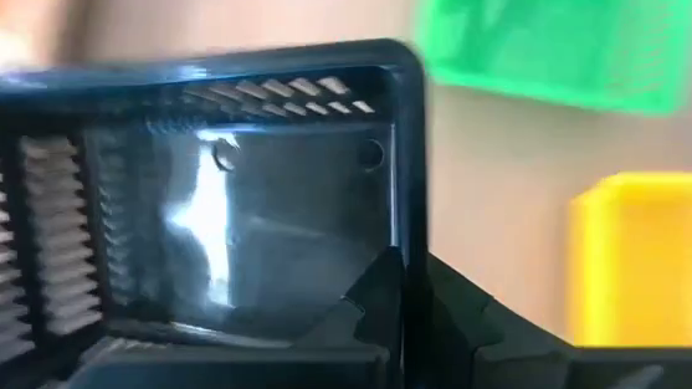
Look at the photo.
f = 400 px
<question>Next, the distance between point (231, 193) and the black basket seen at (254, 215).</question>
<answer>0.013 meters</answer>
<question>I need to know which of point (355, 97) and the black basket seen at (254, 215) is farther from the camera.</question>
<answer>the black basket seen at (254, 215)</answer>
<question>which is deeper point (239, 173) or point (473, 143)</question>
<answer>point (473, 143)</answer>
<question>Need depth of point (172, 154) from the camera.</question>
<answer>0.170 meters</answer>
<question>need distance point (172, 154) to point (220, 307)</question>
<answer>0.067 meters</answer>
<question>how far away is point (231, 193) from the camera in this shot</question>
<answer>0.165 meters</answer>
